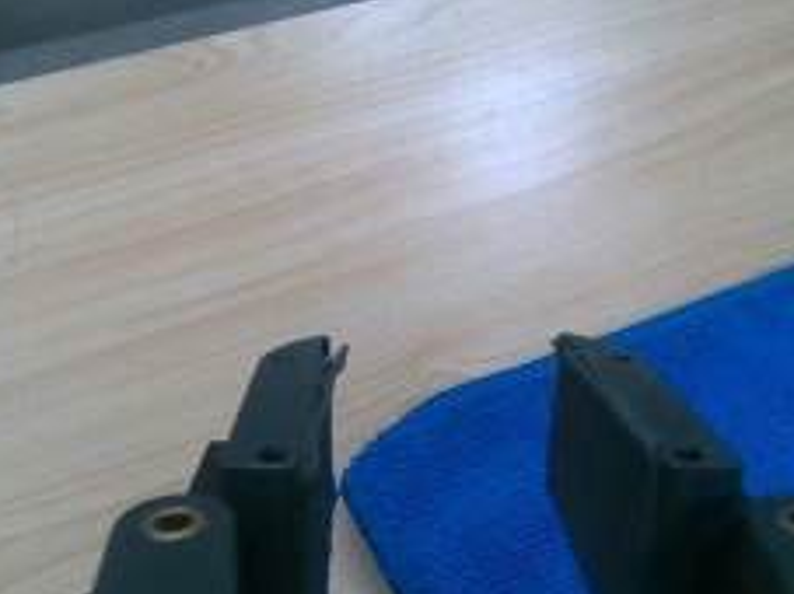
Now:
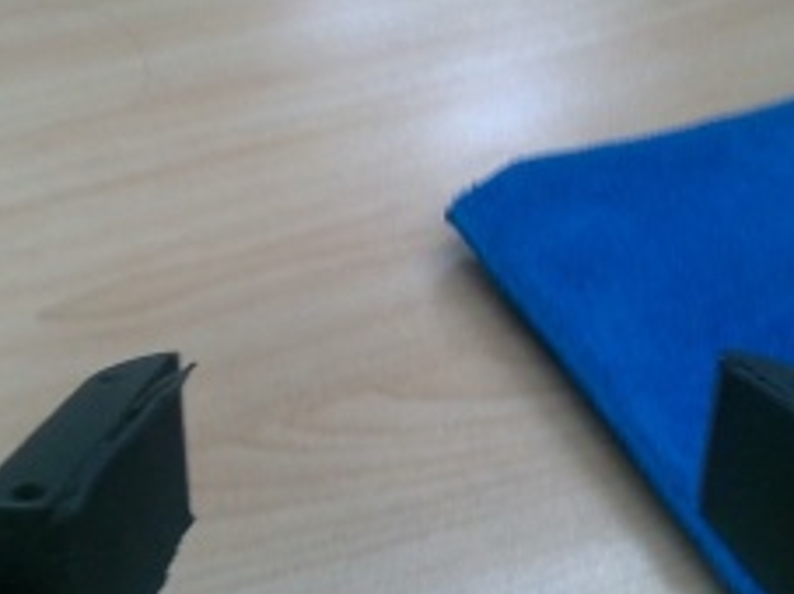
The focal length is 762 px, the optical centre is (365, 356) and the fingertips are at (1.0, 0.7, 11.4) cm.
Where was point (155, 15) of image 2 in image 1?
[42, 156]
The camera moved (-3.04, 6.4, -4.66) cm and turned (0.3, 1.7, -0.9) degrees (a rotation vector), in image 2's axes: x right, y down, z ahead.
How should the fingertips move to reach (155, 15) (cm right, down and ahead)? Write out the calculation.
Same point in image 1: (42, 156)
Lens distortion: small
With the camera's turn undone = (42, 156) rotated by (-0.3, -1.7, 0.9) degrees = (19, 152)
Disparity in y = 152 - 15 = 137 px
Pixels from centre = 152 - 356 = -204 px
Depth = (focal length * move down - pixels from centre * move ahead) / disparity = (762 * 6.4 - (-204) * (-4.66)) / 137 = (4876.8 - 950.64) / 137 = 3926.16 / 137 = 28.7 cm
Right of the camera ~ -8.0 cm
Down from the camera ~ -13.0 cm
Offset = (right, down, depth) - fingertips = (-8.0, -13.0, 28.7) - (1.0, 0.7, 11.4) = (-9.0, -13.7, 17.3) cm
If I closed now, would that point be between the fingertips? no
